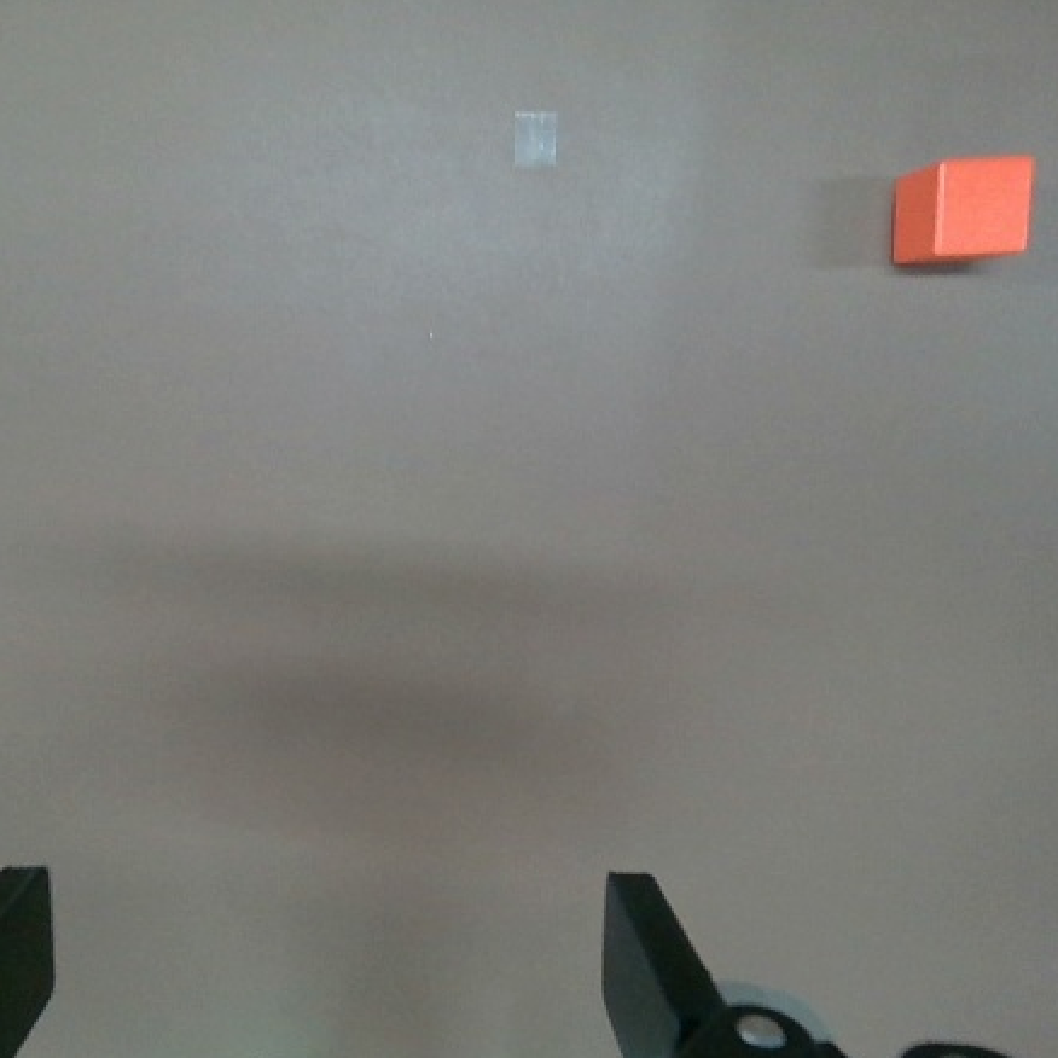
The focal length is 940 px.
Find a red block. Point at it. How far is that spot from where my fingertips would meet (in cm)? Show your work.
Where the fingertips would meet: pixel (332, 891), depth ~ 16.4 cm
Red block: pixel (960, 211), depth ~ 50.6 cm
Forward = object depth - fingertip depth = 50.6 - 16.4 = 34.2 cm
Right of the fingertips ~ 32.0 cm
Down from the fingertips ~ -24.0 cm
Distance = sqrt(forward**2 + right**2 + down**2) = sqrt(34.2**2 + 32.0**2 + (-24.0)**2) = 52.6 cm
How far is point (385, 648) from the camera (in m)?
0.60
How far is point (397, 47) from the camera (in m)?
0.53
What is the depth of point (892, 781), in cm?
60.9
